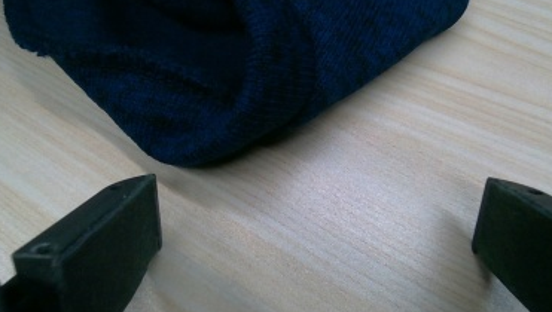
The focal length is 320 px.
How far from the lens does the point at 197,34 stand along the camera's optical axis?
0.441 ft

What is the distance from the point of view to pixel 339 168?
109mm

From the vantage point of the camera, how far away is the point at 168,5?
0.136 m

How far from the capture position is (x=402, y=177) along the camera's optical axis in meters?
0.107

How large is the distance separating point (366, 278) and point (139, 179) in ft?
0.225

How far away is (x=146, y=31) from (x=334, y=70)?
0.256ft

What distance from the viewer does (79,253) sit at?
5.4 centimetres

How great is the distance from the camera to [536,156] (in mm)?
109

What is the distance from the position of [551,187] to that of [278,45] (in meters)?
0.101

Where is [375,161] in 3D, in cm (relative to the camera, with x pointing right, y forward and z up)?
(3.4, 11.0, -0.2)

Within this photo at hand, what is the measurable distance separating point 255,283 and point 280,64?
6.5 cm

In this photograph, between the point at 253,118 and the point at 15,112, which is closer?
the point at 253,118

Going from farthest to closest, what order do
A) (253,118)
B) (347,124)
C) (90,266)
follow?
(347,124), (253,118), (90,266)

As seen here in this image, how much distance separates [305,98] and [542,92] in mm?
93

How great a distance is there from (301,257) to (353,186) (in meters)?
0.029

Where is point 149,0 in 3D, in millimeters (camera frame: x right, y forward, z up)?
(-53, 139, 66)

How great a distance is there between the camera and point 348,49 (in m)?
0.118

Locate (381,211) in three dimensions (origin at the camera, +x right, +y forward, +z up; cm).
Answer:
(3.4, 10.2, -1.8)

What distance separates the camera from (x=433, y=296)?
9.1 centimetres

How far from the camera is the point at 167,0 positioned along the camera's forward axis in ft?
0.444

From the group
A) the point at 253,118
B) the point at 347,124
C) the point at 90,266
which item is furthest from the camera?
the point at 347,124

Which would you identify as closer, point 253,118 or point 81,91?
point 253,118

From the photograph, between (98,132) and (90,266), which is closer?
(90,266)
